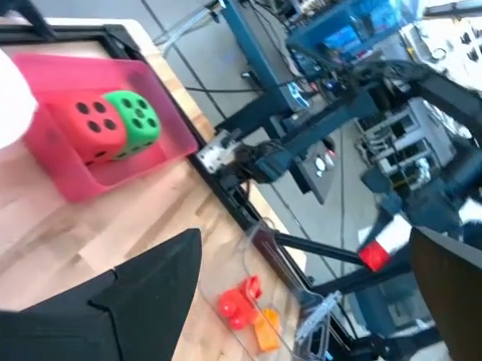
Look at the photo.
In the photo, does the green brick appear to the left of the hand?

Yes

Measured only along the gripper's pointing direction, how far away from the fingertips is the green brick? Answer in centimeters.

38.9 centimeters

